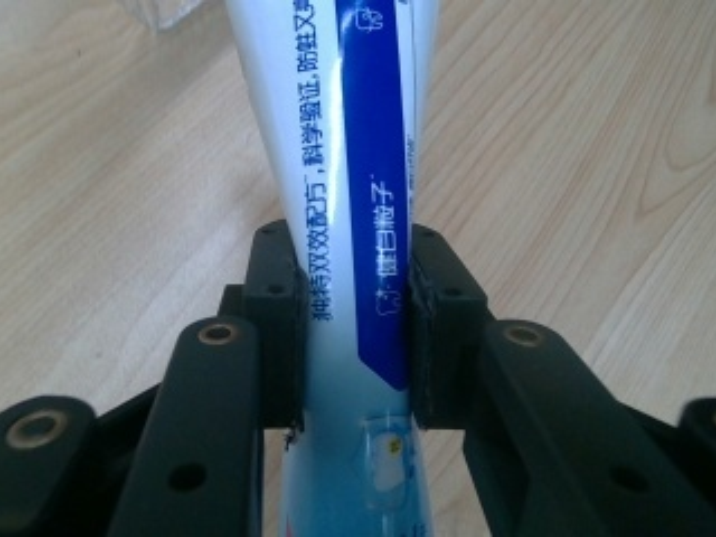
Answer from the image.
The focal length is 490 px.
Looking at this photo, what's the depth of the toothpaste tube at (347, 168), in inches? Around 3.4 inches.
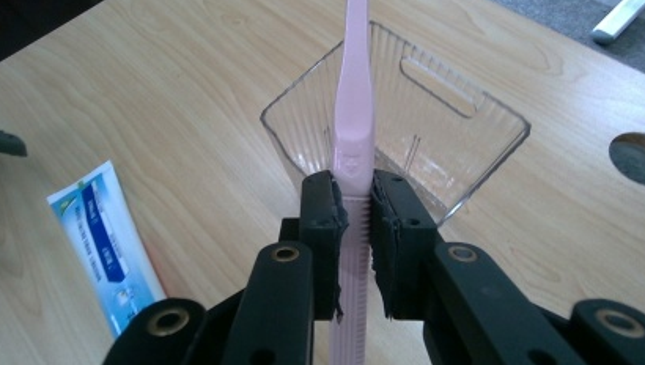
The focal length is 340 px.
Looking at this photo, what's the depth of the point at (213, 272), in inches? Around 10.2 inches.
